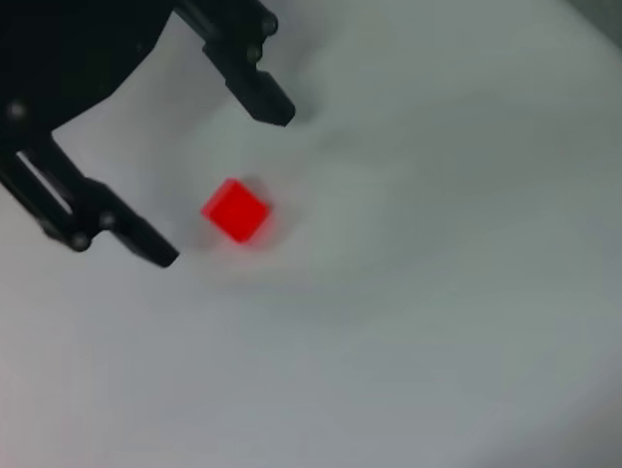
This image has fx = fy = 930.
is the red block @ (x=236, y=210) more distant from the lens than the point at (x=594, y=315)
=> Yes
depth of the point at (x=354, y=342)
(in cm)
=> 28.9
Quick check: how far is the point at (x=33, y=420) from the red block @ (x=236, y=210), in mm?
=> 98
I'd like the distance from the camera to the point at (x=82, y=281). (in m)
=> 0.340
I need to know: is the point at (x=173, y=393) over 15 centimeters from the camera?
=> Yes
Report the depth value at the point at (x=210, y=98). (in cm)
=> 35.6
